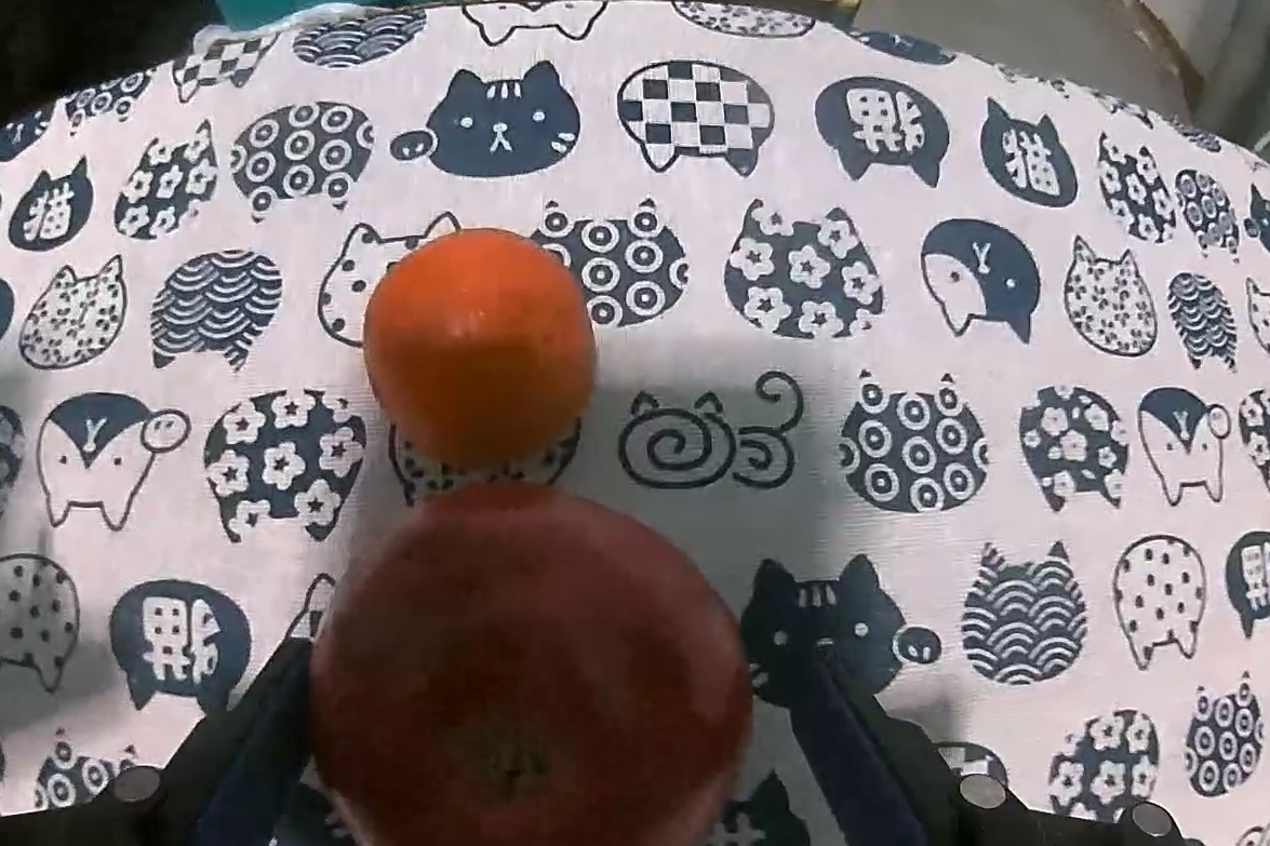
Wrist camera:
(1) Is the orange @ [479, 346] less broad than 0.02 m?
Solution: No
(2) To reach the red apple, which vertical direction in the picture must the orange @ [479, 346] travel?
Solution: Down
